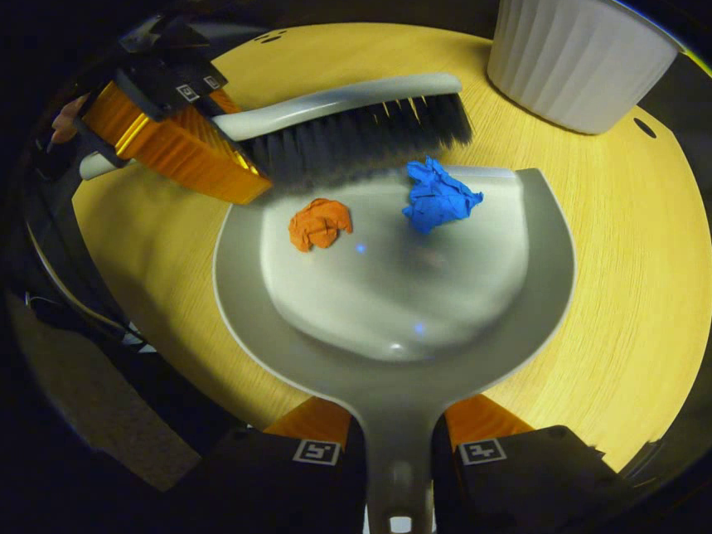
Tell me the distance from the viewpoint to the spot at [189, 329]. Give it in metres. 0.196 metres.
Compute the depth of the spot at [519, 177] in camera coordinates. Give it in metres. 0.157 metres.
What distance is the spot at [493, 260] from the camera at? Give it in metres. 0.156 metres.
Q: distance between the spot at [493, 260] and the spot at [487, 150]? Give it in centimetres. 12.9 centimetres.
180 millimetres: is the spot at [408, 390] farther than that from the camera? No.
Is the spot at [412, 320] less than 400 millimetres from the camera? Yes.
